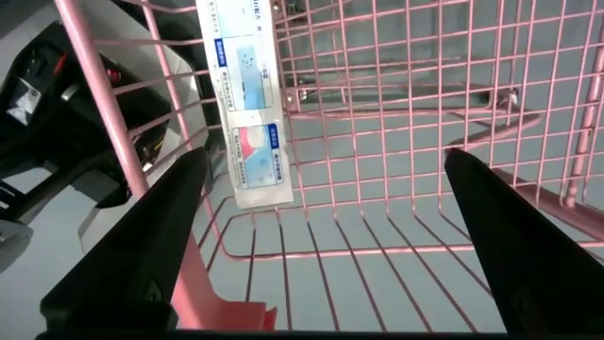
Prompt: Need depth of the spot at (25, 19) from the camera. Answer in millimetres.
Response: 619 millimetres.

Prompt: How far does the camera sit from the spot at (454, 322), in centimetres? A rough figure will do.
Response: 117 centimetres.

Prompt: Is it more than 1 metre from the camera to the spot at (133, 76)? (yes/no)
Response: No.

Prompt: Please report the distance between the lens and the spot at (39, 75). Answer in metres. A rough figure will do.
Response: 0.67 metres.

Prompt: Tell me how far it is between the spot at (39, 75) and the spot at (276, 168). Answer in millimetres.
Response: 738 millimetres.

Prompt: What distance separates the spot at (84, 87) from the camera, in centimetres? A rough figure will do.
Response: 66 centimetres.

